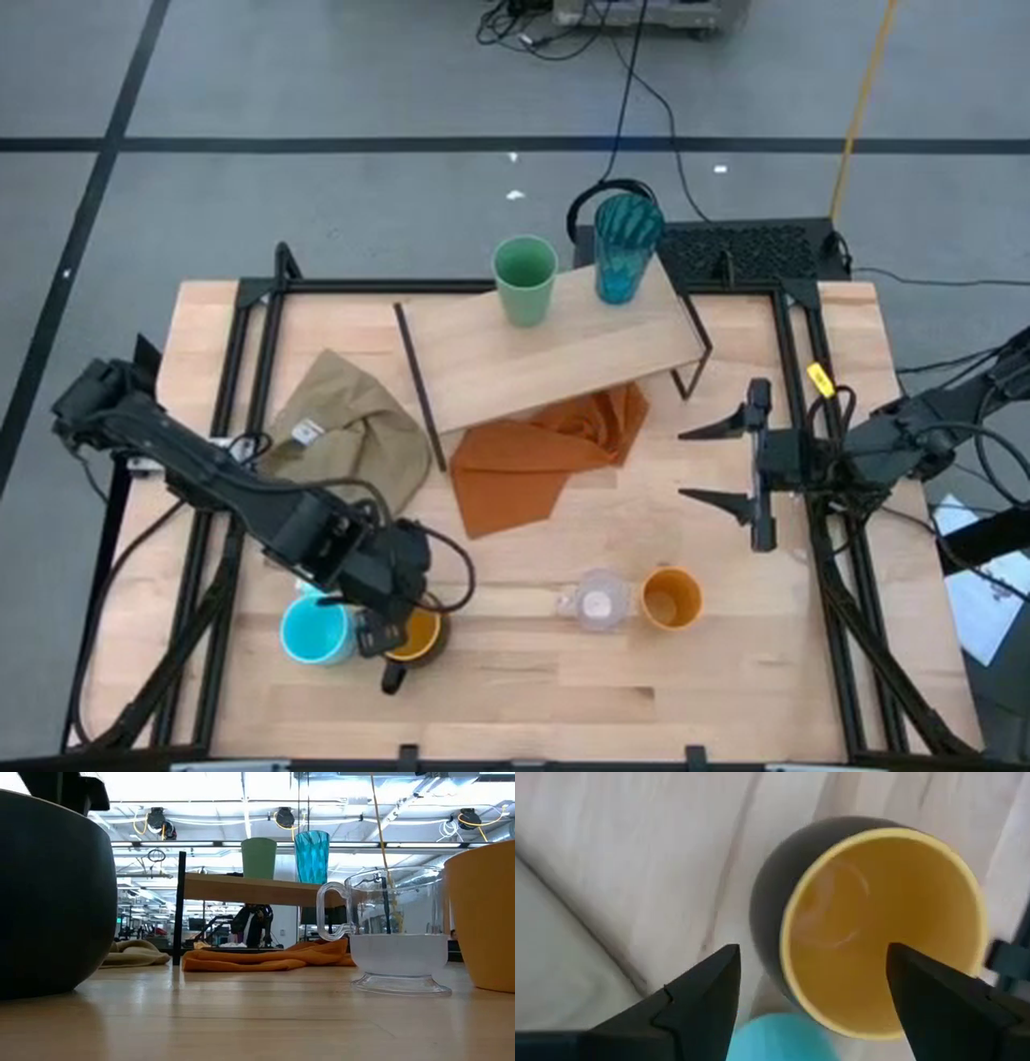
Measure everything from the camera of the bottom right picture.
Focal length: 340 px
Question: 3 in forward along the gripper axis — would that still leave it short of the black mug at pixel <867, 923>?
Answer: yes

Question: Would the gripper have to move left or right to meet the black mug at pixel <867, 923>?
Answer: right

